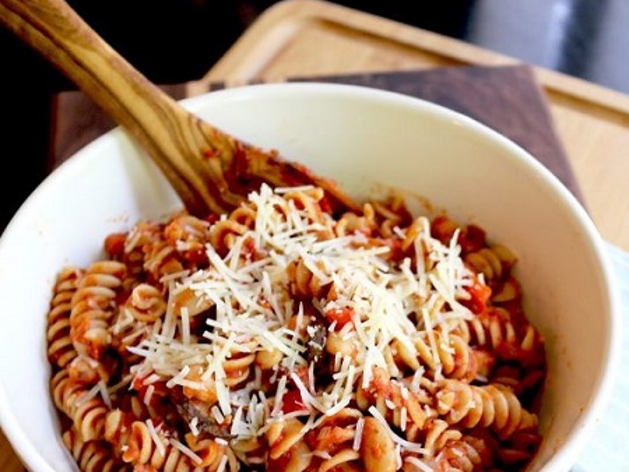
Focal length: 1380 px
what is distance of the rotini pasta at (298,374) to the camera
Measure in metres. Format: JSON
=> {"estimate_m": 0.528}
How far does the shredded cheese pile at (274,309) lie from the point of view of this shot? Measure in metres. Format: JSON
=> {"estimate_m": 0.550}
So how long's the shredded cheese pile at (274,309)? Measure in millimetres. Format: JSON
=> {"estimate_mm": 138}
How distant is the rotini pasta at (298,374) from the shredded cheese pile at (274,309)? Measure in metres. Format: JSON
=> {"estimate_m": 0.036}
